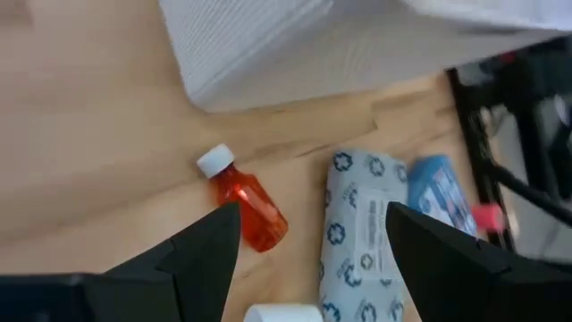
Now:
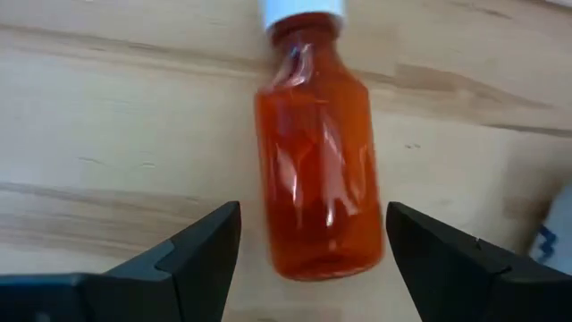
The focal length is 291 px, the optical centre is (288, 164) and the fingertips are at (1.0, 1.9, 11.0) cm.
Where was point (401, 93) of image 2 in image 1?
[260, 160]
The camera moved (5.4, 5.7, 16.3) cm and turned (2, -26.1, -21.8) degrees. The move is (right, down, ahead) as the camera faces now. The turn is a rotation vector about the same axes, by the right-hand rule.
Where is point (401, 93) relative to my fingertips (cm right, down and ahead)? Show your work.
In image 1: (260, 160)
Lens distortion: small
With the camera's turn undone = (260, 160) rotated by (-2, 26.1, 21.8) degrees = (396, 186)
Shift in y = 186 - 93 = 93 px
Pixels from centre = 186 - 164 = 22 px
Depth = (focal length × move down - pixels from centre × move ahead) / shift = (291 × 5.7 - 22 × 16.3) / 93 = (1658.7 - 358.6) / 93 = 1300.1 / 93 = 14.0 cm
Right of the camera = (x - centre x) × depth / focal length = (401 - 288) × 14.0 / 291 = 5.4 cm
Down from the camera = (y - centre y) × depth / focal length = (93 - 164) × 14.0 / 291 = -3.4 cm
Offset = (right, down, depth) - fingertips = (5.4, -3.4, 14.0) - (1.0, 1.9, 11.0) = (4.4, -5.3, 3.0) cm
Between the fingers? no
